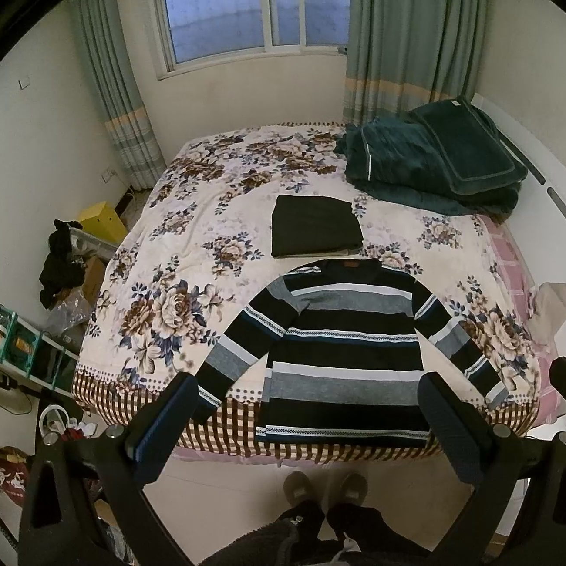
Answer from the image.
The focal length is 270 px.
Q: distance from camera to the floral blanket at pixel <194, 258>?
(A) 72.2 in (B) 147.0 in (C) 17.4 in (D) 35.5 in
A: D
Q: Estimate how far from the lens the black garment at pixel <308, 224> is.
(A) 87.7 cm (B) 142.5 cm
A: A
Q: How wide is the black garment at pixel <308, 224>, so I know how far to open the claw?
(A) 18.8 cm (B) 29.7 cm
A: B
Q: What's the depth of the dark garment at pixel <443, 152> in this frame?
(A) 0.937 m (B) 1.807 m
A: A
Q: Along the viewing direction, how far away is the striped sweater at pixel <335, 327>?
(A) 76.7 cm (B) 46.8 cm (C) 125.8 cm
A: A
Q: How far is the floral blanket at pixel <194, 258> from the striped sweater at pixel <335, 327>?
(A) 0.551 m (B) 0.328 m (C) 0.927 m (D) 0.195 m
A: A
